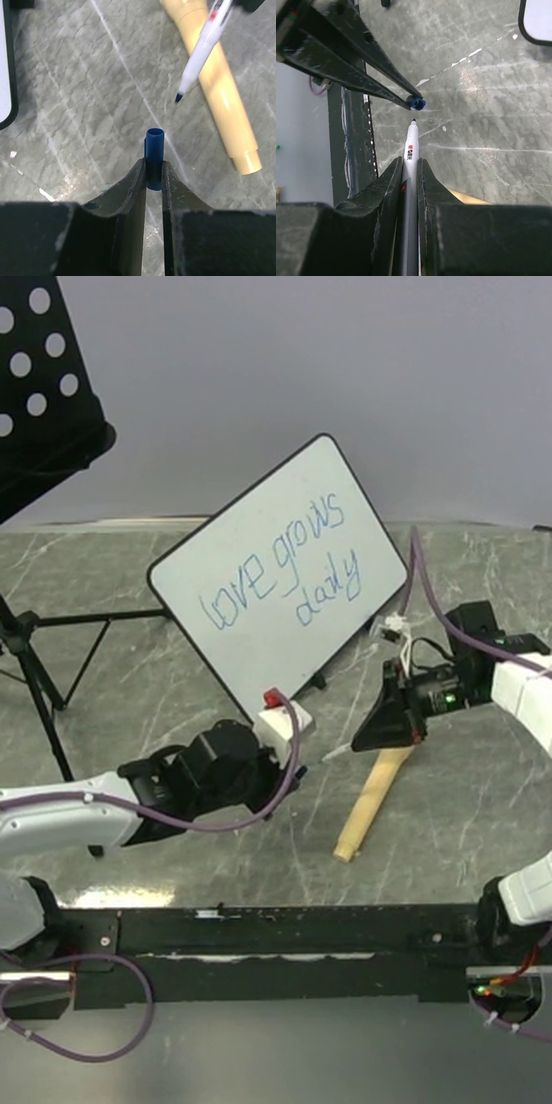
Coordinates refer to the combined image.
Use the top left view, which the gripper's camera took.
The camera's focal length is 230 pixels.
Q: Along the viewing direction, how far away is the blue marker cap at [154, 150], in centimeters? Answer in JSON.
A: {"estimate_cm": 13.6}
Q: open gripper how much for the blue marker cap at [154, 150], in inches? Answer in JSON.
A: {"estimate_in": 0.4}
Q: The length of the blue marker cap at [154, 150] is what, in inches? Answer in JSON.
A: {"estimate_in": 1.7}
